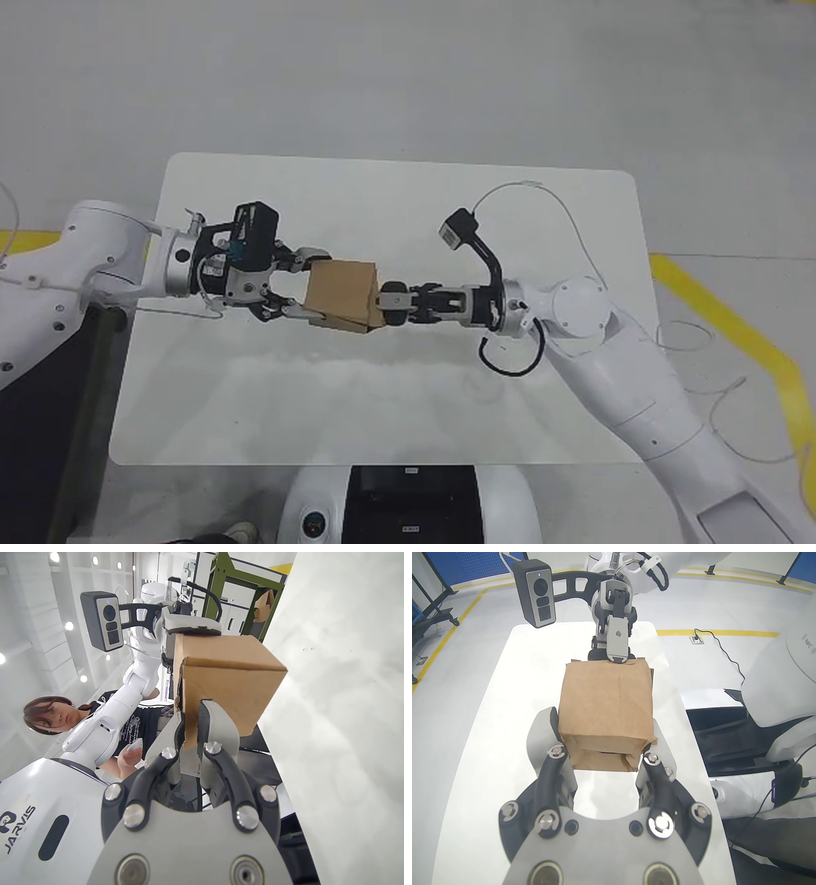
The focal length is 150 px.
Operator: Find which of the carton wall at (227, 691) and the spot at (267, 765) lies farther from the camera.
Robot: Probably the spot at (267, 765).
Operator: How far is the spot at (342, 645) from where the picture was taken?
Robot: 0.226 metres, roughly.
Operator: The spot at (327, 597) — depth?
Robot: 0.254 metres, roughly.
